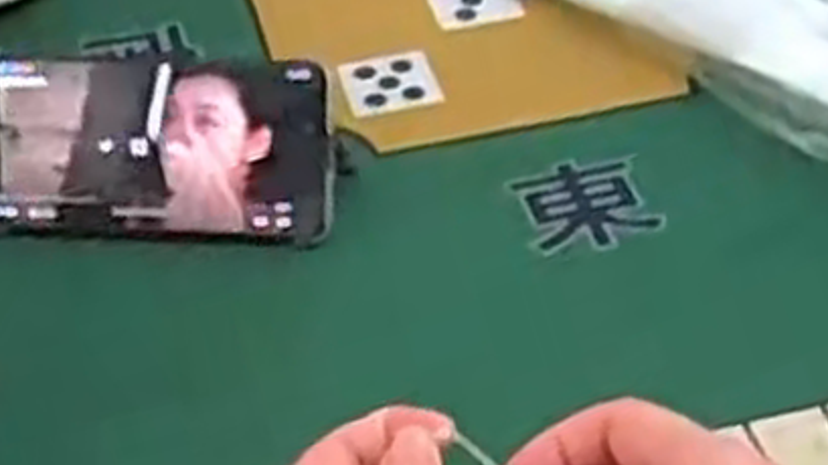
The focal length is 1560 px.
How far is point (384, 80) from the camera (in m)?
0.759
